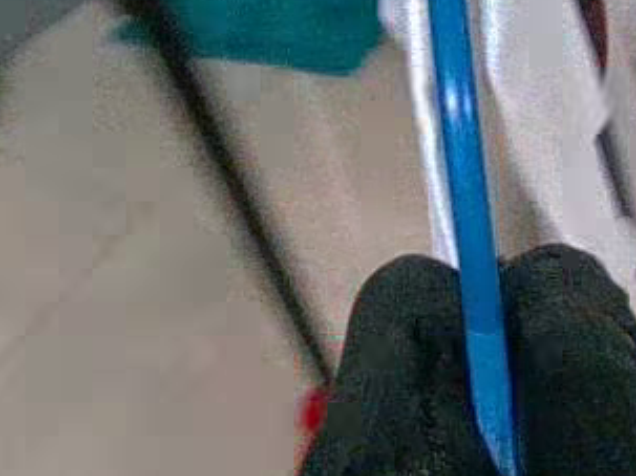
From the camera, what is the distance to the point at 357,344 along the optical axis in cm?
7.7

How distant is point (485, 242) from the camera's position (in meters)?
0.073

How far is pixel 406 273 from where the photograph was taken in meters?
0.085

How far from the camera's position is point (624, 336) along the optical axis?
74mm

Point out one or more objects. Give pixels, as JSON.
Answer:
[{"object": "blue hanger", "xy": [452, 133]}]

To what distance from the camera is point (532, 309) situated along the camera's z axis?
0.076 meters

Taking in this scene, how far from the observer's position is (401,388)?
0.227 feet
